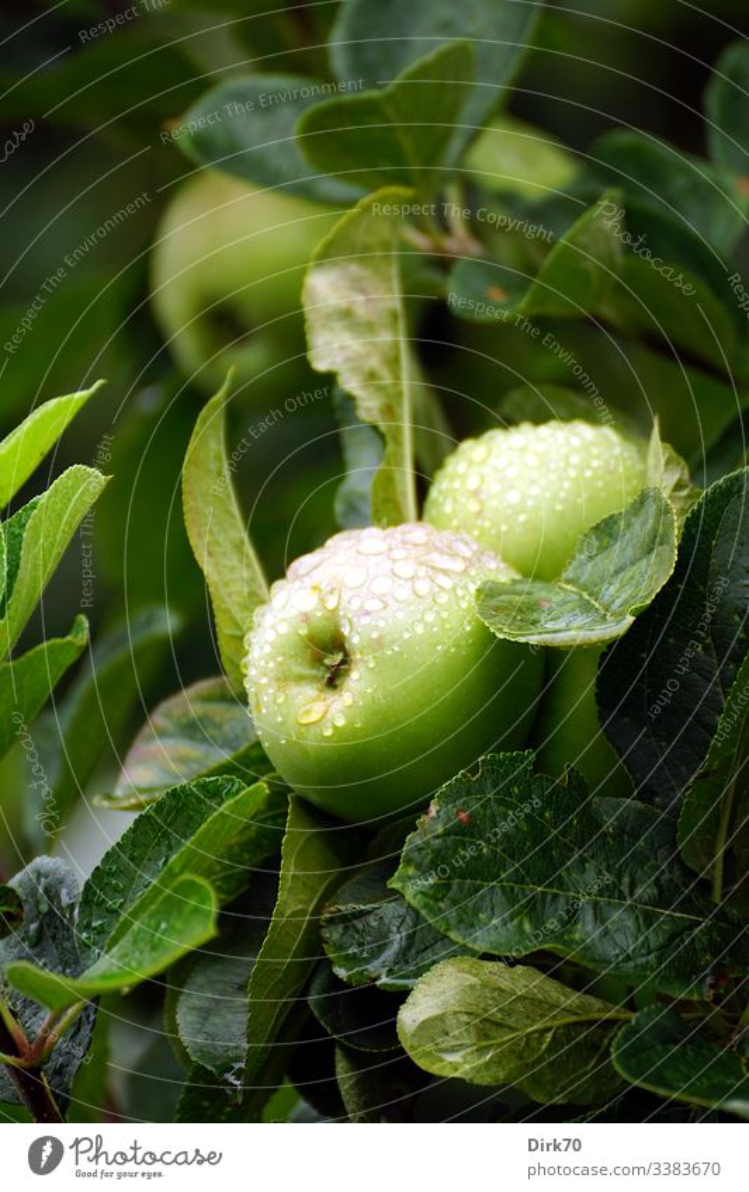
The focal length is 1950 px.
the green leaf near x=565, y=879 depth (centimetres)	36.1
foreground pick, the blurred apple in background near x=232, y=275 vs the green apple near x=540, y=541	green apple
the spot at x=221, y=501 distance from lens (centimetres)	41.6
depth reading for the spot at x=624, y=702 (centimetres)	37.7
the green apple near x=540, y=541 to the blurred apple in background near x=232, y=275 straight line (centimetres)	24.3
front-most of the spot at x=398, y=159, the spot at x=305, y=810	spot at x=305, y=810
